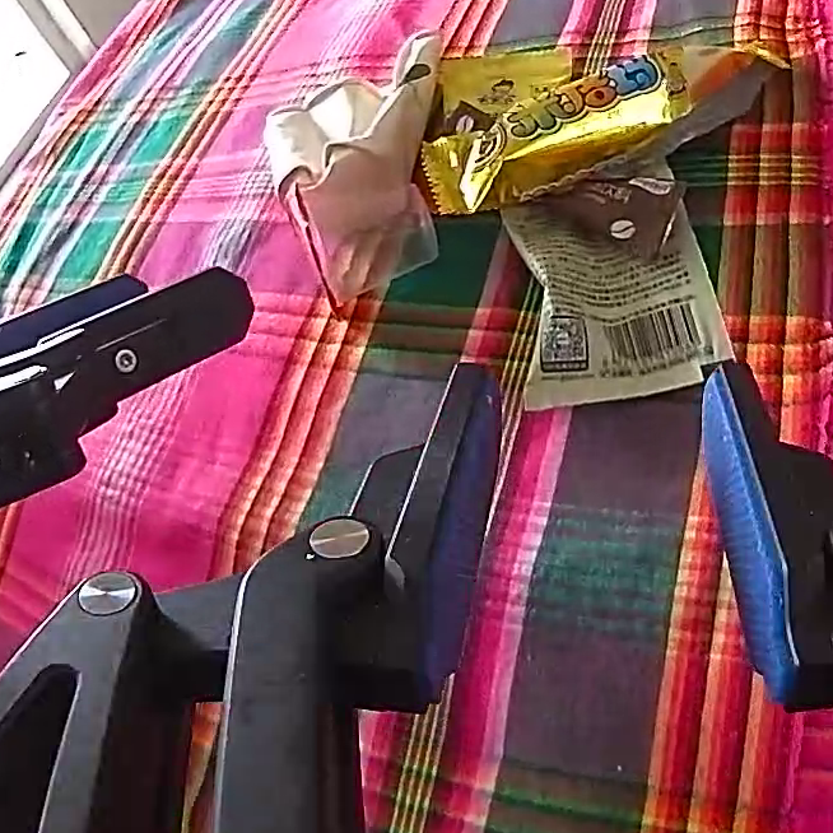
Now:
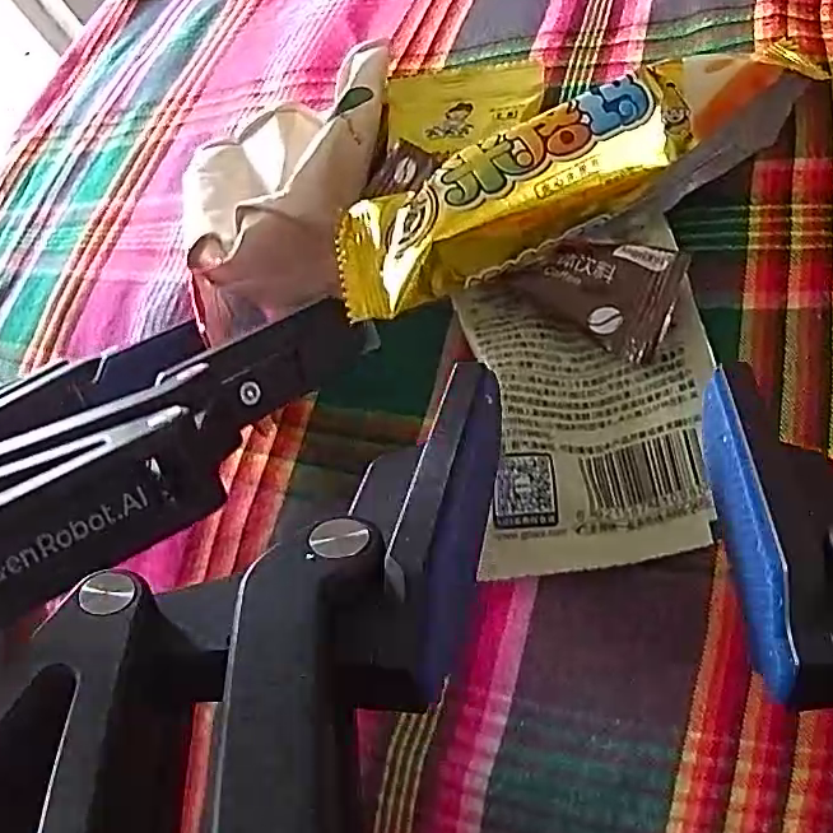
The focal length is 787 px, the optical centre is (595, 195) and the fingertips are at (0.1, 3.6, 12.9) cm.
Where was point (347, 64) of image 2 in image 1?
[405, 48]
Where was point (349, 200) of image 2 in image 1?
[421, 142]
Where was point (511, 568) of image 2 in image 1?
[551, 401]
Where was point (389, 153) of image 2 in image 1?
[446, 114]
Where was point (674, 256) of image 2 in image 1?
[674, 186]
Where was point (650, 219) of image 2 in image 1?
[655, 161]
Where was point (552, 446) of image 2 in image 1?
[583, 314]
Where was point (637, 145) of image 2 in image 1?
[649, 105]
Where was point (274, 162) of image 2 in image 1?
[343, 121]
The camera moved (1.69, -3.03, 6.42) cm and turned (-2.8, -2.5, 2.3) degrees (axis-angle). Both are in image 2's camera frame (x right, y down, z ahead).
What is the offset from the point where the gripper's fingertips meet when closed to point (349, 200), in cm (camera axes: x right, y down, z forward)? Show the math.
In image 1: (421, 142)
Lens distortion: small
Without the rotation = (421, 142) rotated by (2.8, 2.5, -2.3) degrees = (453, 110)
Parallax in x = 453 − 349 = 104 px
Pixels from centre = 453 − 595 = -142 px
Depth = (focal length × move right − pixels from centre × move ahead) ÷ parallax = (787 × 1.69 − (-142) × 6.42) ÷ 104 = (1330.03 − (-911.64)) ÷ 104 = 2241.67 ÷ 104 = 21.6 cm
Right of the camera ≈ -7.0 cm
Down from the camera ≈ 0.1 cm
From the fingertips = (right, down, depth) − fingertips = (-7.0, 0.1, 21.6) − (0.1, 3.6, 12.9) = (-7.1, -3.5, 8.7) cm
Would the fingertips close on that exact spot? no
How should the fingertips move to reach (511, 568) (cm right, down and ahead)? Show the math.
In image 1: (551, 401)
Lens distortion: too large to triangulate
Depth ≈ 14.7 cm
Right of the camera ≈ -1.7 cm
Down from the camera ≈ 7.6 cm
From the fingertips = (right, down, depth) − fingertips = (-1.7, 7.6, 14.7) − (0.1, 3.6, 12.9) = (-1.8, 4.0, 1.8) cm
Would the fingertips close on that exact spot? no
